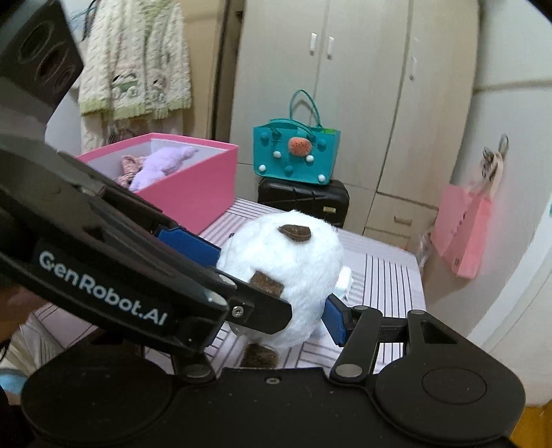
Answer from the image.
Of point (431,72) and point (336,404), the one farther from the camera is point (431,72).
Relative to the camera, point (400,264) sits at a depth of 370mm.
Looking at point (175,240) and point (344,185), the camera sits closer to point (175,240).
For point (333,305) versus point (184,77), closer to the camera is point (333,305).
